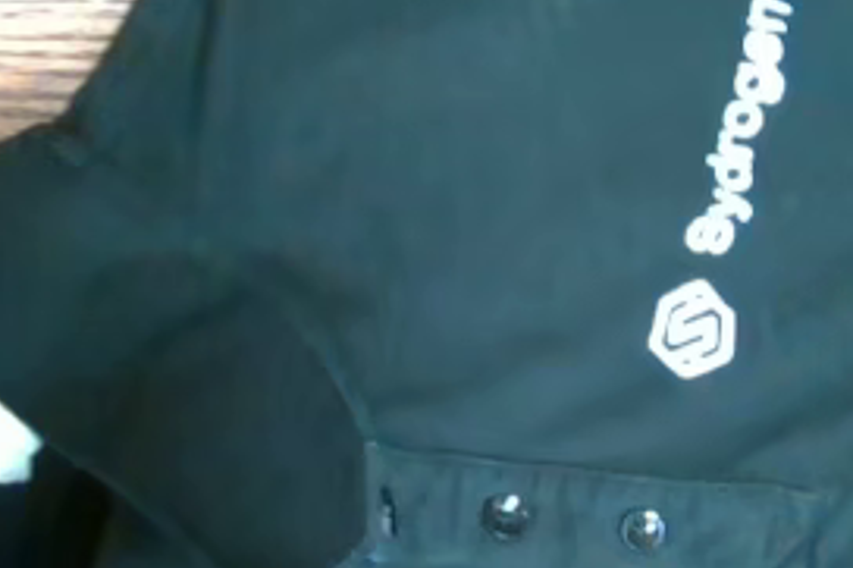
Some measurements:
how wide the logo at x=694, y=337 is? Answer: 2.3 cm
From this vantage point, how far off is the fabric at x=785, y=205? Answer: 26.6 cm
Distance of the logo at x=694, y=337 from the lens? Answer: 27.2 cm
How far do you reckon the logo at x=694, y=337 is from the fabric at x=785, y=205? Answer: 4.1 cm
